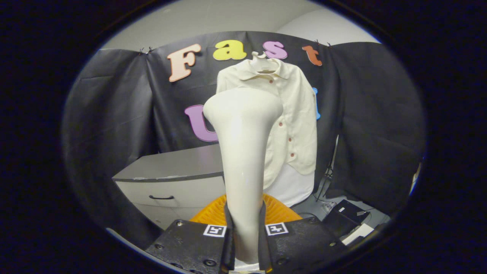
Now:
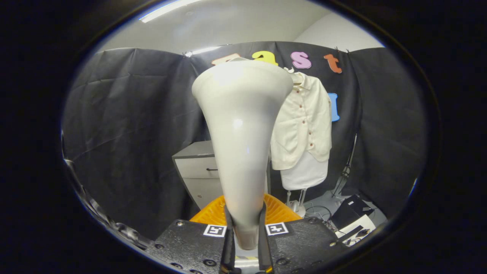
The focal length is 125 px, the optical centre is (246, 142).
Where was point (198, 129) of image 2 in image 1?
[146, 139]
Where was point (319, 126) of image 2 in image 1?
[302, 129]
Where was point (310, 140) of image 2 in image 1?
[290, 150]
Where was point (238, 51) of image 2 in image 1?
[199, 42]
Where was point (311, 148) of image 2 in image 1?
[292, 159]
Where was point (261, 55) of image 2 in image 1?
[226, 45]
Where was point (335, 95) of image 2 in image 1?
[315, 89]
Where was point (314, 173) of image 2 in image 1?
[297, 188]
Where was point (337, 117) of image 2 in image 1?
[318, 115]
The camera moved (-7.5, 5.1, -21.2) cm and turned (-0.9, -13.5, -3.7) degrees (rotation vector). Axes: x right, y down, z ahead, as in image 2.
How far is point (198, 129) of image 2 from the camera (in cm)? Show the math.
In image 1: (146, 139)
Lens distortion: too large to triangulate
Depth by eye ≈ 89.9 cm
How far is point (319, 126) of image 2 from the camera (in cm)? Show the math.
In image 1: (302, 129)
Lens distortion: too large to triangulate
Depth by eye ≈ 63.4 cm
